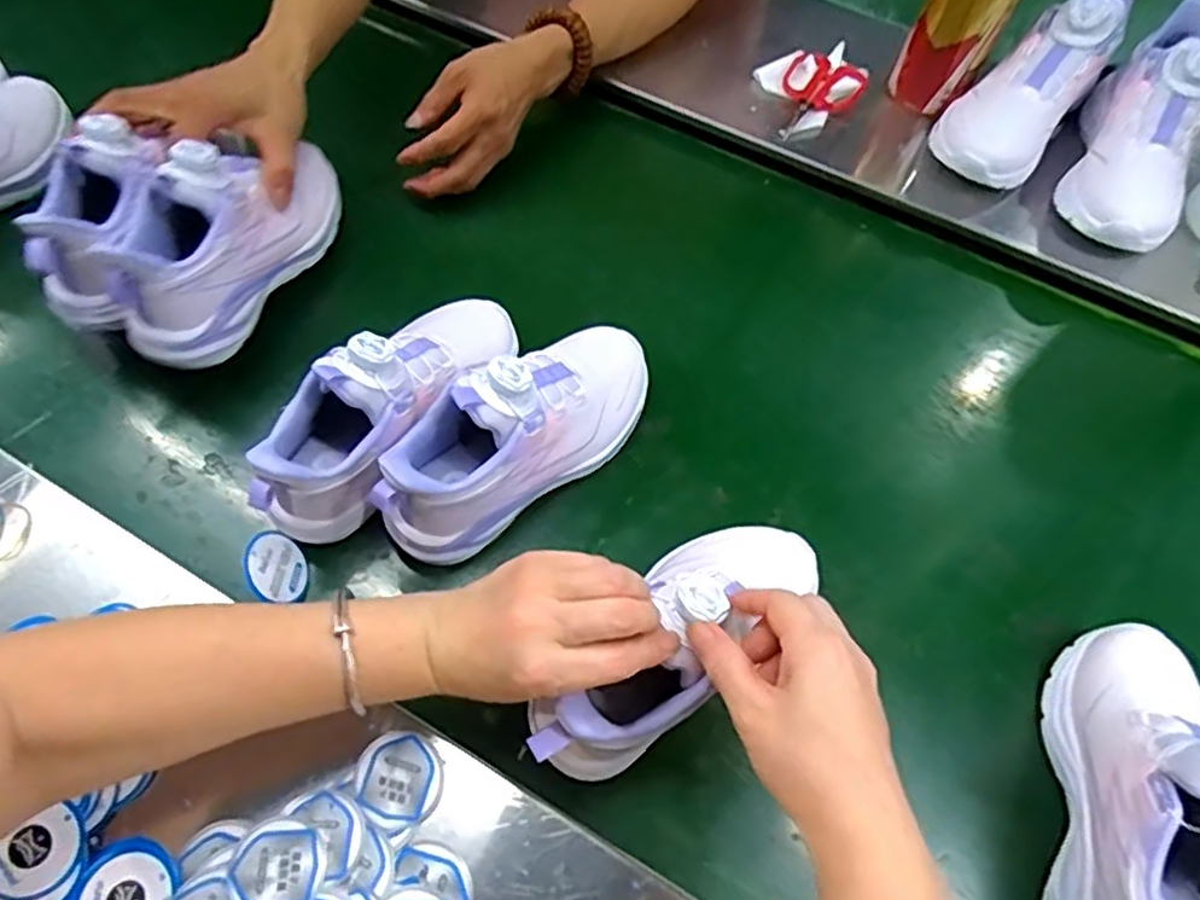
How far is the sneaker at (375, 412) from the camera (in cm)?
50.9
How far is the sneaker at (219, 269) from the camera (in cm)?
53.5
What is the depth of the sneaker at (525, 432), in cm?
50.2
